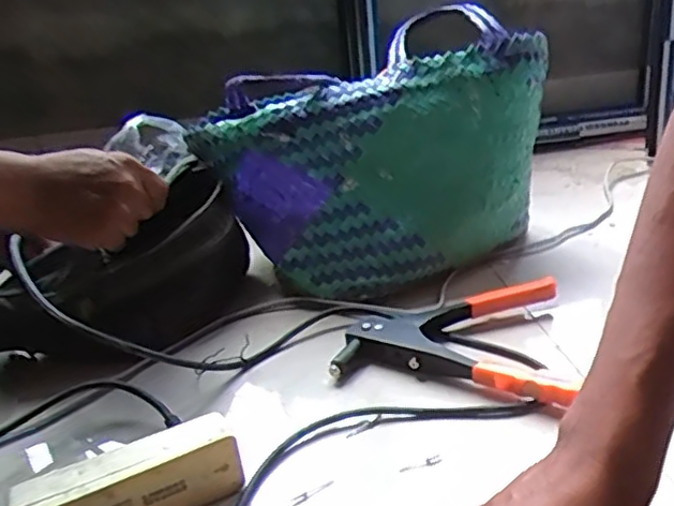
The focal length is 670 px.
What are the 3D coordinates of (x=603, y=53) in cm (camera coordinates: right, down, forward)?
(52.9, -39.6, 131.6)

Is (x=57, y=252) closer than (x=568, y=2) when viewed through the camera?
Yes

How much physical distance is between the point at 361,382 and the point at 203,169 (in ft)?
1.112

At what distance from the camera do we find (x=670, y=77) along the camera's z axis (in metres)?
1.102

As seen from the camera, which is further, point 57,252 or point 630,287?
point 57,252

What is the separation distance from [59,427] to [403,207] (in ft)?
1.370

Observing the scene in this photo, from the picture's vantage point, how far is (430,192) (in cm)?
77.9

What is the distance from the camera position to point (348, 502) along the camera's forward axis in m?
0.524

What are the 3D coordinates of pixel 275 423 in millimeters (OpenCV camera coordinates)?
(-59, 167, 656)

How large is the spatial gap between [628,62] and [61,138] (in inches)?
43.23

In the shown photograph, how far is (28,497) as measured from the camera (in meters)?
0.475

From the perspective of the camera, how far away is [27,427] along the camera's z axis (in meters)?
0.626

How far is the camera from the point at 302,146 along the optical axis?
784 mm

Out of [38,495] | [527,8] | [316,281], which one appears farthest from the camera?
[527,8]

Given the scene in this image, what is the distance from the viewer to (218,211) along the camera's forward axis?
0.797m

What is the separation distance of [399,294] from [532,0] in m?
0.775

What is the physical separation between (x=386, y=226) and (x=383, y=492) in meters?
0.331

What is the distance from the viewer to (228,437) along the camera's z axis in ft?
1.683

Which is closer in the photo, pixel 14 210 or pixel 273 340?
pixel 14 210

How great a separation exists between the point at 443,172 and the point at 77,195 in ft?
1.277

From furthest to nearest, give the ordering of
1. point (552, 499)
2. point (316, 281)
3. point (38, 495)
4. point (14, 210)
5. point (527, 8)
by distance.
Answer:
point (527, 8), point (316, 281), point (14, 210), point (38, 495), point (552, 499)

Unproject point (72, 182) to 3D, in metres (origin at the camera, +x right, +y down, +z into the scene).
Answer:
(-0.228, -0.060, 0.611)

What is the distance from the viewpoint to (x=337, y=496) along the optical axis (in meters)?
0.524
